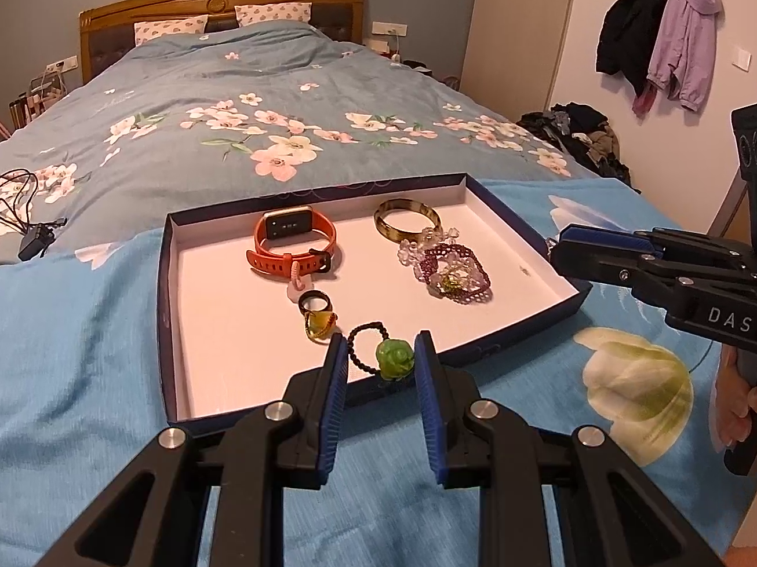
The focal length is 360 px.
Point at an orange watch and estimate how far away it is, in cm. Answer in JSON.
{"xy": [299, 220], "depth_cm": 28.9}
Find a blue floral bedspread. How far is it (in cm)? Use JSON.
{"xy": [624, 387], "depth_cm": 20.5}
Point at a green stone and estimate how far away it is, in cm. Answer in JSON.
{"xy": [392, 355], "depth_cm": 12.5}
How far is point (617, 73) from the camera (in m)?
1.31
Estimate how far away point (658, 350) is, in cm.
23.1
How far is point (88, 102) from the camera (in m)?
0.82
